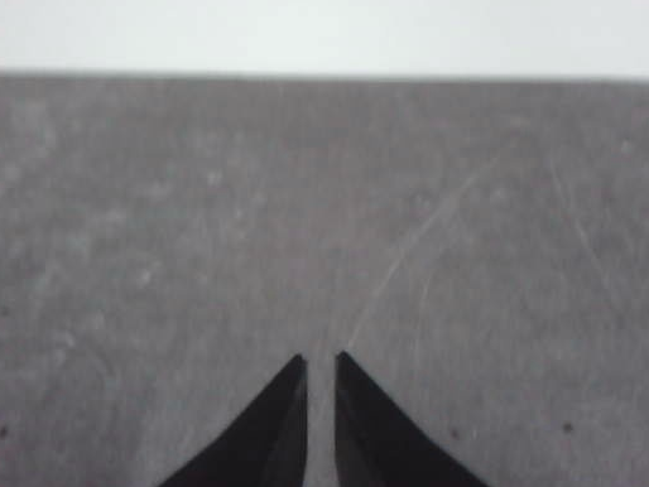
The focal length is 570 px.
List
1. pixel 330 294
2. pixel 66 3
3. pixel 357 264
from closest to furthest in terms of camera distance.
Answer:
1. pixel 330 294
2. pixel 357 264
3. pixel 66 3

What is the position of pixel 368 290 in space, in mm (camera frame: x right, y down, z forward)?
(26, 28, 342)

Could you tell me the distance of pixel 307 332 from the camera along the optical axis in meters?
0.31

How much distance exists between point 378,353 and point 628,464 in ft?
0.39

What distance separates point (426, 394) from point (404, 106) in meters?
0.41

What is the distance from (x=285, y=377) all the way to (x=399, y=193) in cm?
34.9

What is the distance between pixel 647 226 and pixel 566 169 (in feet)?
0.31

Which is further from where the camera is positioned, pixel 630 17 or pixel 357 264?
pixel 630 17

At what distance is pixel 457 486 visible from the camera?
0.243 ft

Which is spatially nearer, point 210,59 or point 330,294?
point 330,294

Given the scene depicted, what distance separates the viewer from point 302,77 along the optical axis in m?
0.69

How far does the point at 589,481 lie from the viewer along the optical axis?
0.24m

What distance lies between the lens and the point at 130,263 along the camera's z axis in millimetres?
355

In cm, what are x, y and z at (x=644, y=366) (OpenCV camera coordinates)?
(16.6, 6.4, 30.0)

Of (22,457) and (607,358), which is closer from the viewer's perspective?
(22,457)

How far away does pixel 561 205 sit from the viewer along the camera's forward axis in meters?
0.44

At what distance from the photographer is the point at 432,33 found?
2.191ft

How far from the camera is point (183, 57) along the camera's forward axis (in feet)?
2.20

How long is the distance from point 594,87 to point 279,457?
0.73 m

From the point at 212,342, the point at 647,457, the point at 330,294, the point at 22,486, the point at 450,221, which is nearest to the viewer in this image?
the point at 22,486

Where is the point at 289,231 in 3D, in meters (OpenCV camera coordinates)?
(-0.024, -0.008, 0.393)

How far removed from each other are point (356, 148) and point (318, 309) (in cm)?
23.2

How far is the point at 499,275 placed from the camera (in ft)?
1.18
